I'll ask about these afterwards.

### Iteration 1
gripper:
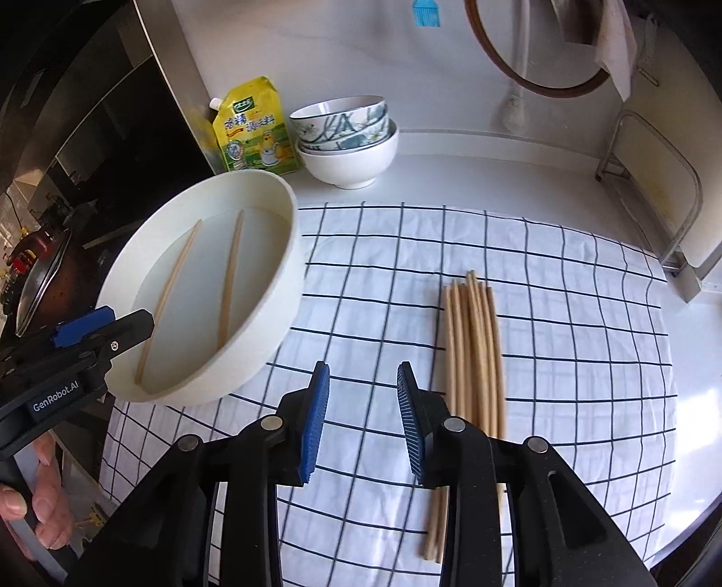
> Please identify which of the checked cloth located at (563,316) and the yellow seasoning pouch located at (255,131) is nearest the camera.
The checked cloth is the nearer one.

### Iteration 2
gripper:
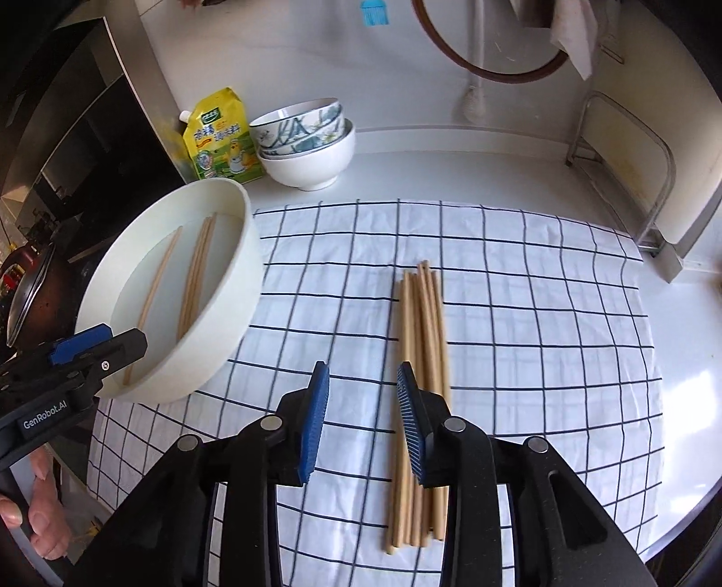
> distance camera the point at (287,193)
The depth is 0.374 meters.
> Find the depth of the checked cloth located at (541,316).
0.224 meters or so.
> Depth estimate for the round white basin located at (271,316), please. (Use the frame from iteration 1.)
Roughly 0.197 meters.
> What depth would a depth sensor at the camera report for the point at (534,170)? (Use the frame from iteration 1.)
Estimated at 0.344 meters.

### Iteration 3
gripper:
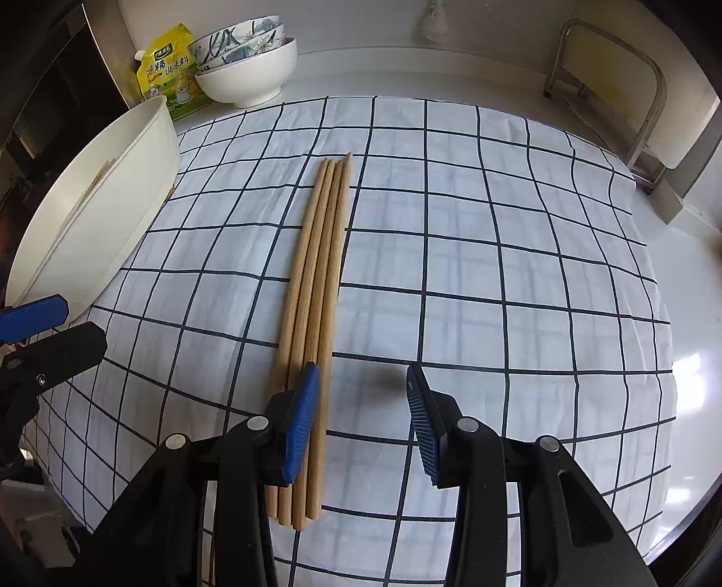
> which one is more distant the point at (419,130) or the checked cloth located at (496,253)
The point at (419,130) is farther.
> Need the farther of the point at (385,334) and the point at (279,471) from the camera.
I'd go with the point at (385,334).
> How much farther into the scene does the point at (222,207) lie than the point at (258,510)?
0.140 meters more distance.

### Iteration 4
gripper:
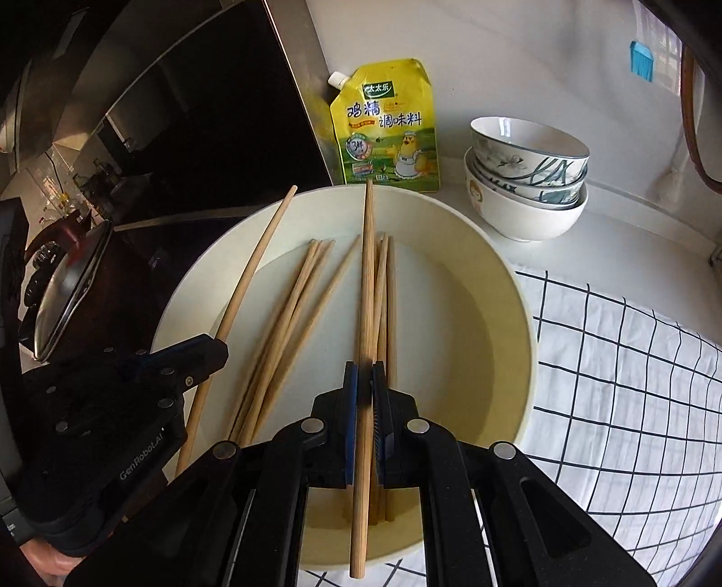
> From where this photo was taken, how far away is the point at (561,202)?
Maybe 0.182 meters.
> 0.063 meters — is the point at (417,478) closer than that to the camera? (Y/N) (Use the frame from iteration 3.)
N
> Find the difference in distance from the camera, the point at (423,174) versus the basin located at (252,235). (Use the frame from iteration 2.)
By about 0.123 meters.
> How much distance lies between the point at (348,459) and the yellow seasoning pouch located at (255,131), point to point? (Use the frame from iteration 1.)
The distance is about 0.460 meters.
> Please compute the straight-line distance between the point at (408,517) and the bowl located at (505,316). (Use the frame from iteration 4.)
0.144 meters
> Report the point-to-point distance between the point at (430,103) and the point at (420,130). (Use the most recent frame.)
The distance is about 0.037 meters.
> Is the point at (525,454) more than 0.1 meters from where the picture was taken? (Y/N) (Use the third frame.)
N
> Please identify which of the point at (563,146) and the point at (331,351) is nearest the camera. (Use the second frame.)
It's the point at (331,351).
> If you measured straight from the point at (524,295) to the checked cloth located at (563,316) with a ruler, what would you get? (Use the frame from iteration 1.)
Looks like 0.049 meters.
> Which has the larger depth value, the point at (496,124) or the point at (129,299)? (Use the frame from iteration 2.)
That would be the point at (496,124).
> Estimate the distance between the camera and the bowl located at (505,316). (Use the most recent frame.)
Somewhere near 0.168 meters.
